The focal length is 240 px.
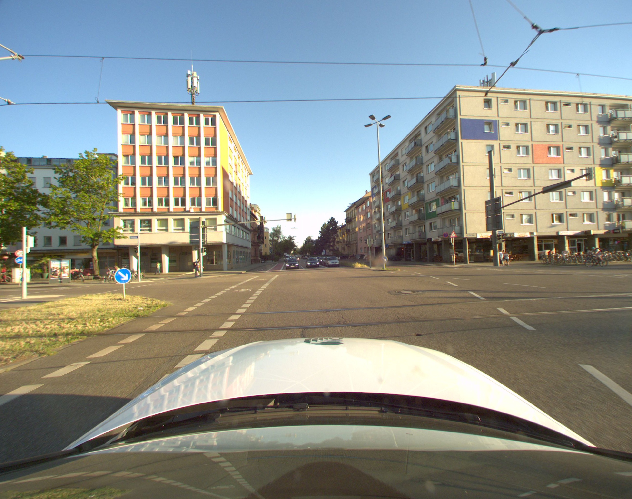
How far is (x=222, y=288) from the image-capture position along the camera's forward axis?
1112 cm

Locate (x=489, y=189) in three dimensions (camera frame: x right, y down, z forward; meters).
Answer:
(17.15, -5.91, 23.98)

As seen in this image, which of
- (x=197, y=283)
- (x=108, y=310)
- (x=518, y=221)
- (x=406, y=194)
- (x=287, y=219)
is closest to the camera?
(x=108, y=310)

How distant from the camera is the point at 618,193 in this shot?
31.5 meters

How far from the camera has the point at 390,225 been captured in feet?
148

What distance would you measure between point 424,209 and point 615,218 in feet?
82.7

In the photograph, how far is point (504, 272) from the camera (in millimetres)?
13454

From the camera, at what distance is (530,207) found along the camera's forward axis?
95.2 ft

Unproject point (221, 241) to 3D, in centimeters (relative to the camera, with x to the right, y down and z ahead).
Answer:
(-1379, -93, 3292)

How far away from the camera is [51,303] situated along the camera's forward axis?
8430 mm

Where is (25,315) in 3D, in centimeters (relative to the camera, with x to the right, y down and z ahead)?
(-832, 188, 668)

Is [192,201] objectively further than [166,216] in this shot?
Yes

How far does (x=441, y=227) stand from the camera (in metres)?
30.1

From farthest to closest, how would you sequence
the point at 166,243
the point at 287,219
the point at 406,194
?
the point at 406,194, the point at 166,243, the point at 287,219

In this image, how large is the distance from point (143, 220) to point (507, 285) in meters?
42.5

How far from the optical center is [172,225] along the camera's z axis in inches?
1264

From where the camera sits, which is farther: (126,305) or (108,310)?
(126,305)

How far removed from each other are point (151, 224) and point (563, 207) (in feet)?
174

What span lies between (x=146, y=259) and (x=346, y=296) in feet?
134

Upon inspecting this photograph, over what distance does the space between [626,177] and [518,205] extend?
1517 cm

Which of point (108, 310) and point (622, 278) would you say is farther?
point (622, 278)

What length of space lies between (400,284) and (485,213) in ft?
70.7

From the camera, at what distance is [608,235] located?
33422 mm
